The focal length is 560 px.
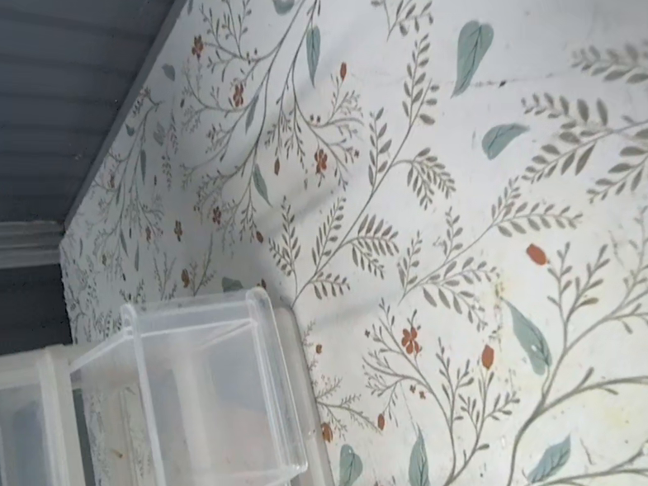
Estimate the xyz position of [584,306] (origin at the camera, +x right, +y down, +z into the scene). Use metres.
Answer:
(0.100, 0.022, 0.202)

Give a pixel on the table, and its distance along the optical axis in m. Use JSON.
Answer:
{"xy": [474, 134], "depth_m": 0.238}

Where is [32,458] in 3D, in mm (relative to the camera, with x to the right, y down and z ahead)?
(-133, 93, 276)

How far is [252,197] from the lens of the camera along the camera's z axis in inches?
15.49

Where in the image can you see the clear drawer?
(210, 398)

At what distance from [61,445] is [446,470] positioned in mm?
181

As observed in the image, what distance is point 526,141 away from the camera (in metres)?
0.22

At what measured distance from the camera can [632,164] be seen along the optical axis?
18.4 cm

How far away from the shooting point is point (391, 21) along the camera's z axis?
0.900 ft

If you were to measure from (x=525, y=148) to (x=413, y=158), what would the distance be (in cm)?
6.3

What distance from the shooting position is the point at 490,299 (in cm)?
23.7

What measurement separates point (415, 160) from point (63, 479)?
0.706 ft

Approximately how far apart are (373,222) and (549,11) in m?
0.13

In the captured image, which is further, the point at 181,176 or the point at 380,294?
the point at 181,176

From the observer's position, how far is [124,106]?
0.59 m

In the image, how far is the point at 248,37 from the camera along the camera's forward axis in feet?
1.26

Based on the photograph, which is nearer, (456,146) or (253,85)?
(456,146)

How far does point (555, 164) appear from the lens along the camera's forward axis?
0.21 metres

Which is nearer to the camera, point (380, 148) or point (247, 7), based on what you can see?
point (380, 148)
